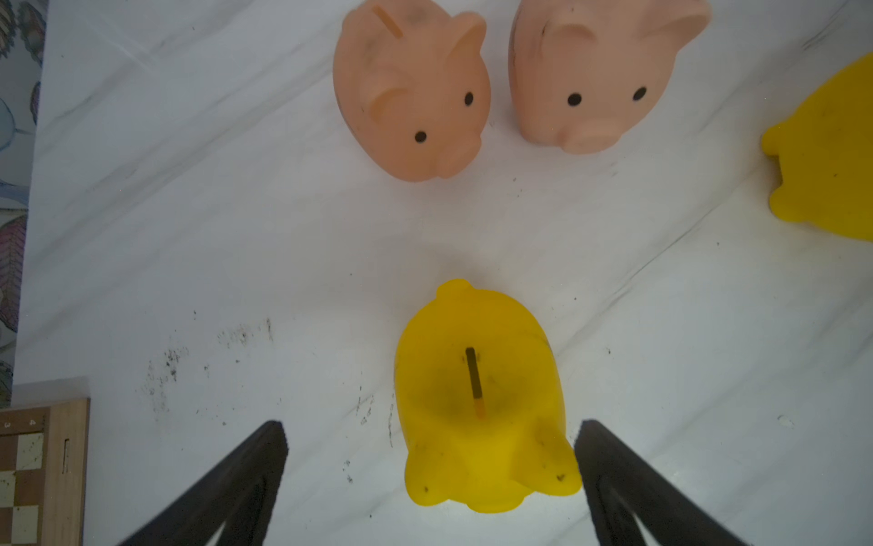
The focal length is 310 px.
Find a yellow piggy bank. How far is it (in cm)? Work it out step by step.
Pixel: (477, 381)
Edge pixels: (398, 413), (559, 379)
Apparent size = sqrt((559 - 398)^2 + (413 - 379)^2) = 165 px
Real size: about 8.7 cm
Distance from the camera = focal length * real size / apparent size = 310 * 8.7 / 165 = 16.3 cm
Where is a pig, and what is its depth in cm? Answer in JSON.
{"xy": [410, 73], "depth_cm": 17.0}
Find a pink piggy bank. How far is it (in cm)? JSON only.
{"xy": [592, 52], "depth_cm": 16.6}
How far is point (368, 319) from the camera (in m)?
0.257
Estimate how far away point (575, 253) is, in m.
0.243
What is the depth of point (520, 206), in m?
0.253
